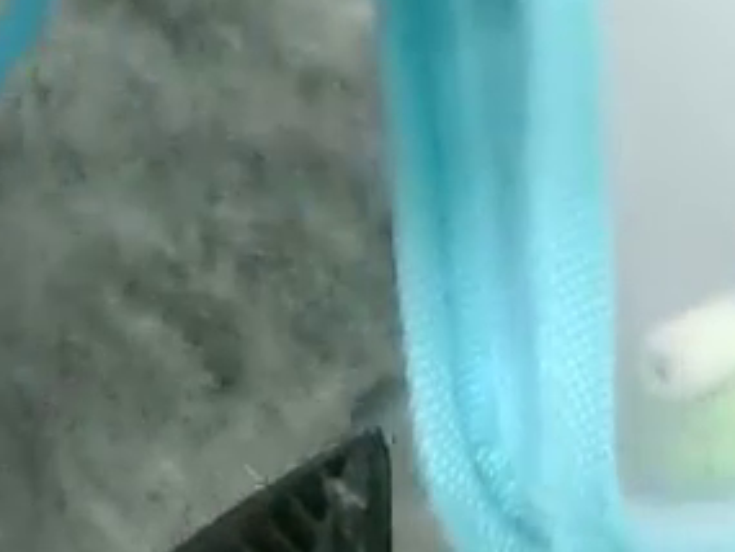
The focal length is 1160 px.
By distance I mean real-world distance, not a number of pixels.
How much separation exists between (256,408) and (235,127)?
0.047 metres

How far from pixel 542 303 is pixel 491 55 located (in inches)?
1.25

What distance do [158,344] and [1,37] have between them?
5.1cm

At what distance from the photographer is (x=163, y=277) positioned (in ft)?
0.621

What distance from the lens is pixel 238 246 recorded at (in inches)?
7.61

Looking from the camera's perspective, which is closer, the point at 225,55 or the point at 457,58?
the point at 457,58

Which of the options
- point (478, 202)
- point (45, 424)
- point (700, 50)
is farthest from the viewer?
point (700, 50)

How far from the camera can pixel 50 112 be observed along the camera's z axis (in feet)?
0.625

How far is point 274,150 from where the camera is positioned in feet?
0.652

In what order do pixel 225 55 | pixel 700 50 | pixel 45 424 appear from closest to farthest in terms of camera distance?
1. pixel 45 424
2. pixel 225 55
3. pixel 700 50

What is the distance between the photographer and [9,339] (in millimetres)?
181

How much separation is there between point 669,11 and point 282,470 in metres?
0.116

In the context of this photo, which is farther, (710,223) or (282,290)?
(710,223)

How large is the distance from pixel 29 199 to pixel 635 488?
109 millimetres

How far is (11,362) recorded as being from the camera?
7.10 inches

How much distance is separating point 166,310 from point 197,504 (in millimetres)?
31

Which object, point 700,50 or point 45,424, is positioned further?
point 700,50

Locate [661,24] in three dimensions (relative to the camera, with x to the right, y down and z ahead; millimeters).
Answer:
(57, -49, 222)

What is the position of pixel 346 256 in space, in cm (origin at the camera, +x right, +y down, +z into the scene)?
(-0.3, -0.3, 19.8)

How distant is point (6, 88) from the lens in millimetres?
190

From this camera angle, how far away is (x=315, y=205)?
19.9 cm

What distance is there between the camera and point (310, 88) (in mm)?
203

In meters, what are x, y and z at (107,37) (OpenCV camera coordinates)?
(-0.042, -0.039, 0.196)
